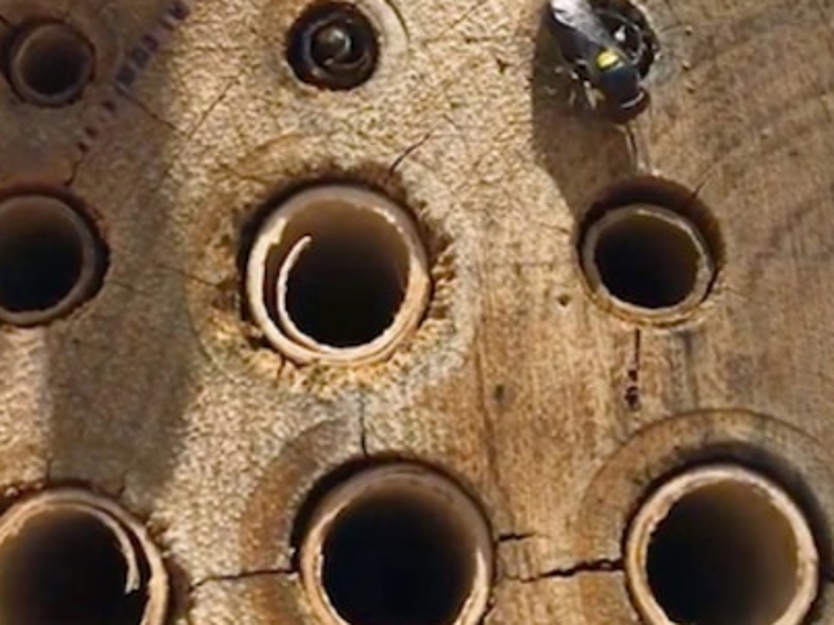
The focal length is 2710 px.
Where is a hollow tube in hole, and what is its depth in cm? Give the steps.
Location: (338, 276)
Opposite edges: (247, 301), (425, 251)
Apparent span = √((425 − 247)² + (301 − 251)²) = 185 px
Real span ≈ 1.0 cm
Depth = focal length × real span ÷ apparent span = 2710 × 1.0 ÷ 185 = 14.6 cm
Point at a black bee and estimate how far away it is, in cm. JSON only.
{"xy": [597, 54], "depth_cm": 14.4}
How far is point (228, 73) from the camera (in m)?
0.148
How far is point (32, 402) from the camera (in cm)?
14.3
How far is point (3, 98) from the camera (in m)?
0.148
